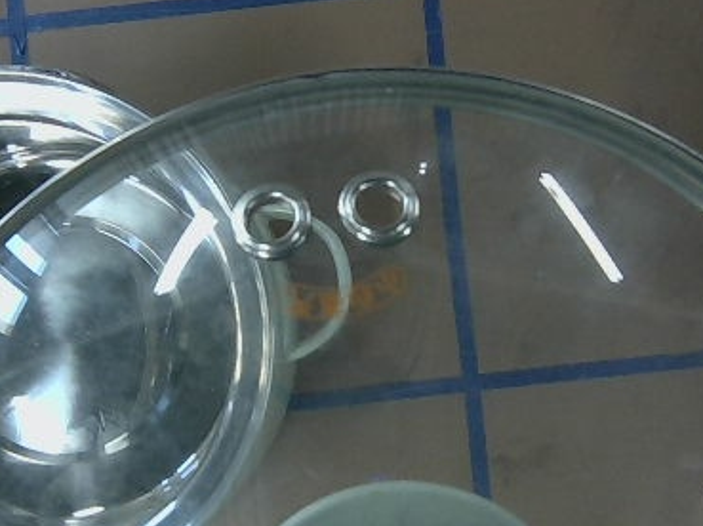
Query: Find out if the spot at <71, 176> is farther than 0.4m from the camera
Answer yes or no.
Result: no
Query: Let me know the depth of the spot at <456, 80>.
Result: 0.193m
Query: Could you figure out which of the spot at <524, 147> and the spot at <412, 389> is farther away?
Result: the spot at <412, 389>
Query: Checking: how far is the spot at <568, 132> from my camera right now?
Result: 0.198m
